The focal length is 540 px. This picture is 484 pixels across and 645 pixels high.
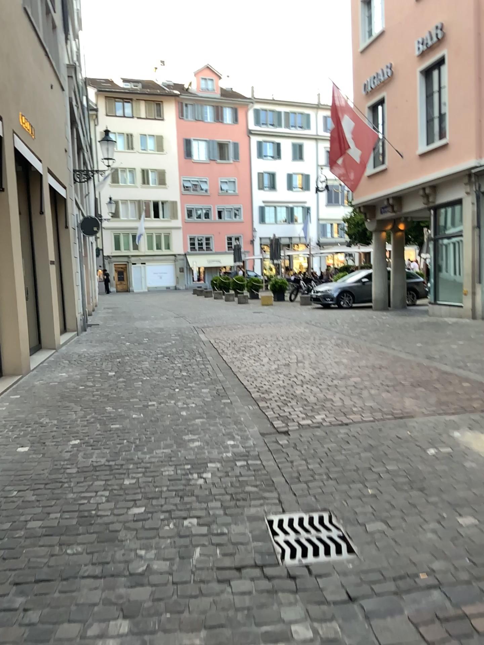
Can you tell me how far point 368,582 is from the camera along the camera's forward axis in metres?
2.31

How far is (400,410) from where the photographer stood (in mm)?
4848

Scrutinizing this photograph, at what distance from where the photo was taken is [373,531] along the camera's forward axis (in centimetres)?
276

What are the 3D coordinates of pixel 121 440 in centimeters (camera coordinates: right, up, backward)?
(-97, -101, -433)

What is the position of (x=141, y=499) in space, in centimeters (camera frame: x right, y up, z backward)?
(-60, -110, -321)

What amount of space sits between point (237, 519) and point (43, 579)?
104cm

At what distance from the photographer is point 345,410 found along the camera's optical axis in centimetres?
495

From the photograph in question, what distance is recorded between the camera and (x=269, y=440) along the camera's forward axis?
4293mm

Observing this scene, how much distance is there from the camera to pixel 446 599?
215cm

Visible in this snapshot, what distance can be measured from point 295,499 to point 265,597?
3.34 ft

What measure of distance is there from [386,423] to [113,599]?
295cm

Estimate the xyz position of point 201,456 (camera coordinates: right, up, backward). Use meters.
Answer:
(-0.29, -1.04, -3.97)

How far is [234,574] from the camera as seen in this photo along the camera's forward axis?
2.38 m

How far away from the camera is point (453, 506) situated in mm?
2957

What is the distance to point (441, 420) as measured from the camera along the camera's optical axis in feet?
14.8

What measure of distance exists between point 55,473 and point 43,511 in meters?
0.62
